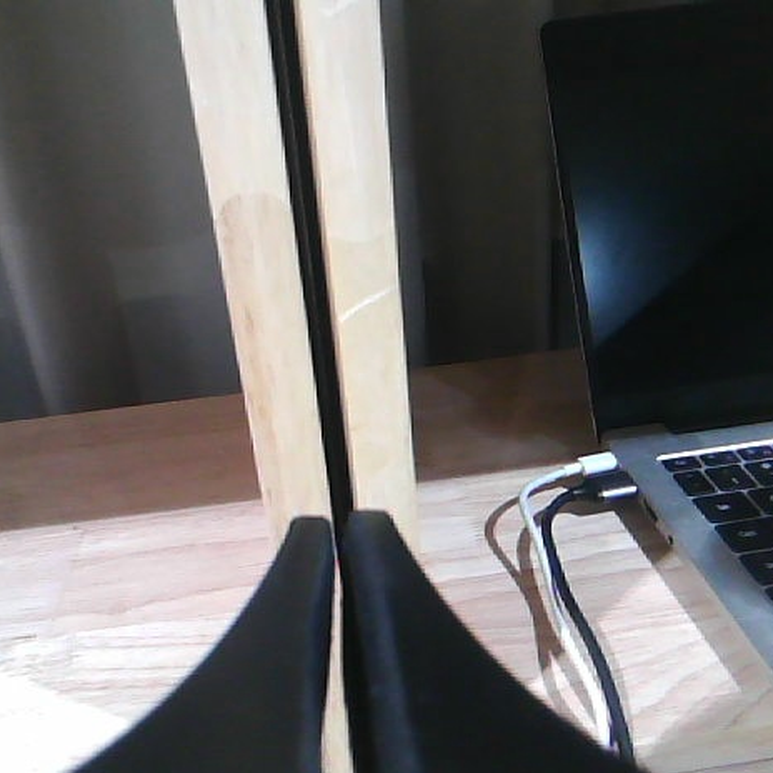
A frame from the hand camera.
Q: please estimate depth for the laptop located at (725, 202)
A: Estimated at 42.5 centimeters.
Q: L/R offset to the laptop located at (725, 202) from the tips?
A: 20.2 centimeters right, approximately.
